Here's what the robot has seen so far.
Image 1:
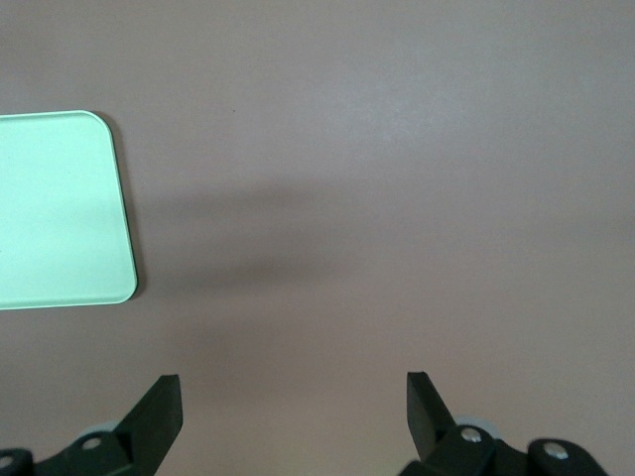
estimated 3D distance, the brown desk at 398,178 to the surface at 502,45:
20.6 centimeters
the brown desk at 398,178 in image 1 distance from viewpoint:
51.4 centimeters
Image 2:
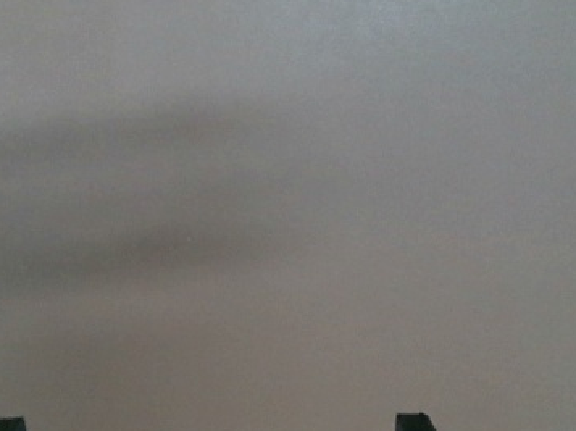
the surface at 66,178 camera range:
52.3 centimeters
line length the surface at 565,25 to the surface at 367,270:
25.7 centimeters
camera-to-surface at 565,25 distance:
50.6 centimeters
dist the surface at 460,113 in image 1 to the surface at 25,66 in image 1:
56.2 centimeters
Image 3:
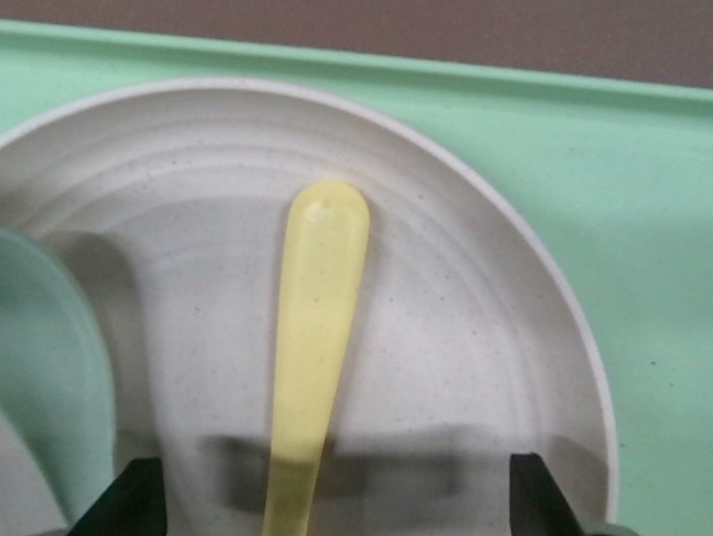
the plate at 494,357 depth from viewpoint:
16.7 centimeters
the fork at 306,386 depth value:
15.8 centimeters
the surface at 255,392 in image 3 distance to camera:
16.9 centimeters
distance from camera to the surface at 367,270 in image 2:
55.5 centimeters
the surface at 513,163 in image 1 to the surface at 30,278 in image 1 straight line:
69.4 centimeters
